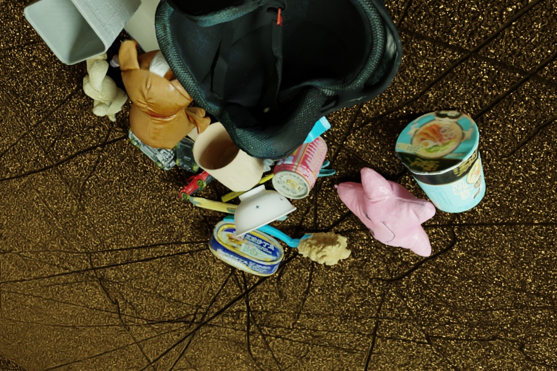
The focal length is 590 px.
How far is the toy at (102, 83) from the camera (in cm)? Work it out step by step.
Endpoints: (86, 60), (115, 120)
Actual span: about 10.8 cm
Span in pixels = sqrt((115 - 86)^2 + (120 - 60)^2) = 67 px
Depth = focal length * actual span / span in pixels = 590 * 10.8 / 67 = 95.1 cm
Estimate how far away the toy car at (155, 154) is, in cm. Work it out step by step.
Endpoints: (129, 140), (176, 161)
Actual span: about 9.3 cm
Span in pixels = sqrt((176 - 129)^2 + (161 - 140)^2) = 51 px
Depth = focal length * actual span / span in pixels = 590 * 9.3 / 51 = 107.6 cm
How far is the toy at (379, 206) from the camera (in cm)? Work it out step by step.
Endpoints: (335, 186), (429, 241)
Actual span: about 17.6 cm
Span in pixels = sqrt((429 - 335)^2 + (241 - 186)^2) = 109 px
Depth = focal length * actual span / span in pixels = 590 * 17.6 / 109 = 95.3 cm
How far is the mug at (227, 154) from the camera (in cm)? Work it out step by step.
Endpoints: (198, 135), (255, 185)
Actual span: about 12.4 cm
Span in pixels = sqrt((255 - 198)^2 + (185 - 135)^2) = 76 px
Depth = focal length * actual span / span in pixels = 590 * 12.4 / 76 = 96.3 cm
